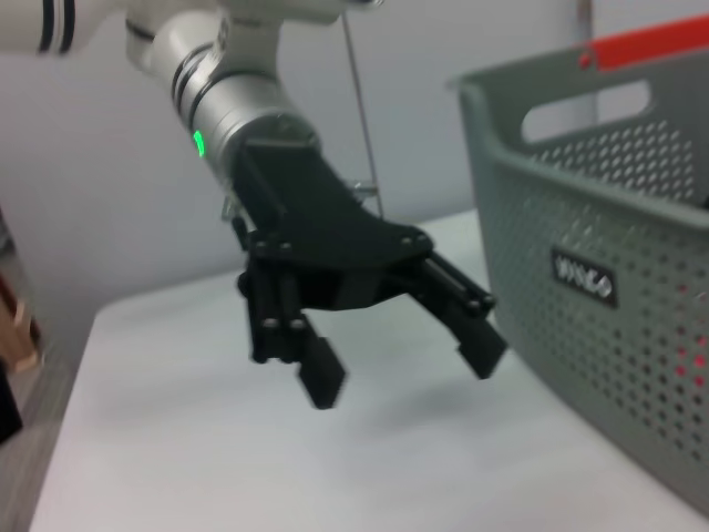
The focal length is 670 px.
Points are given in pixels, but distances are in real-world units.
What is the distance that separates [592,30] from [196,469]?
622 millimetres

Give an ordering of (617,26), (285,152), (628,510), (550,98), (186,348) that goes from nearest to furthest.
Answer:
(628,510) < (285,152) < (550,98) < (186,348) < (617,26)

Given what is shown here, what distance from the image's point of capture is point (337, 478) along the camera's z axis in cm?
39.5

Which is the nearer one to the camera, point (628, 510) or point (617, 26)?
point (628, 510)

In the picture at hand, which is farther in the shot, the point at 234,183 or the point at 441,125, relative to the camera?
the point at 441,125

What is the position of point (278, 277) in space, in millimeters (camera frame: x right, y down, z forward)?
(-39, 4, 313)

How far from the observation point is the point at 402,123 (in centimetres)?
77.1

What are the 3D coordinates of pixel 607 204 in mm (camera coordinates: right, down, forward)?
(112, -30, 308)

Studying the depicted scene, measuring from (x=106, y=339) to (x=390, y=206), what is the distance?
1.155ft

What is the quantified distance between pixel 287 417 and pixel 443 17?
48.6cm

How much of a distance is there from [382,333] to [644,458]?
0.236 m

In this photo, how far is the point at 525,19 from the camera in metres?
0.748

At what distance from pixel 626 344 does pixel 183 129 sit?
537 mm

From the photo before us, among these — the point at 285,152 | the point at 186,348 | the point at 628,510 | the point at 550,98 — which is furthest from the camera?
the point at 186,348

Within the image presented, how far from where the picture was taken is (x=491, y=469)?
1.241ft

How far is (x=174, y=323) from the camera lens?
2.095 ft

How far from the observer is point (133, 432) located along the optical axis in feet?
1.575

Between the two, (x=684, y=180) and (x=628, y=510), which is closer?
(x=628, y=510)

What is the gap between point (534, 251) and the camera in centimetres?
39.6

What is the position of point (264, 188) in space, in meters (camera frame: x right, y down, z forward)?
(-0.051, -0.042, 0.350)

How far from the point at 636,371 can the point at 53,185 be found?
0.621m

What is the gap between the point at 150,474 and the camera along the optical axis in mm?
432

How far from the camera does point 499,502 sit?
355mm
